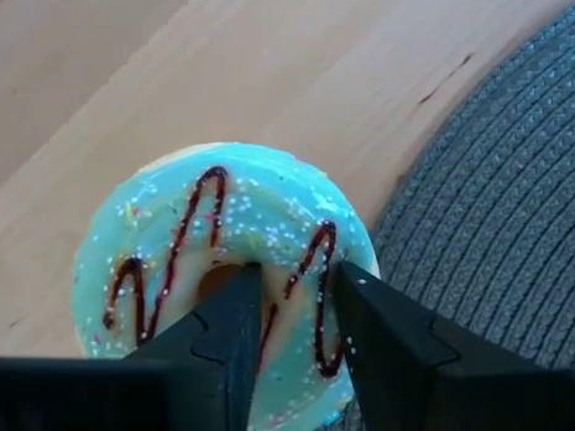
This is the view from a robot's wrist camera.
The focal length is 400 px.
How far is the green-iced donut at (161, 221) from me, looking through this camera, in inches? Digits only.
3.6

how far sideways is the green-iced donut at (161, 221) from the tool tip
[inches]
1.2 left

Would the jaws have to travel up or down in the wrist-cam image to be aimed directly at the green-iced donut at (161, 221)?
up

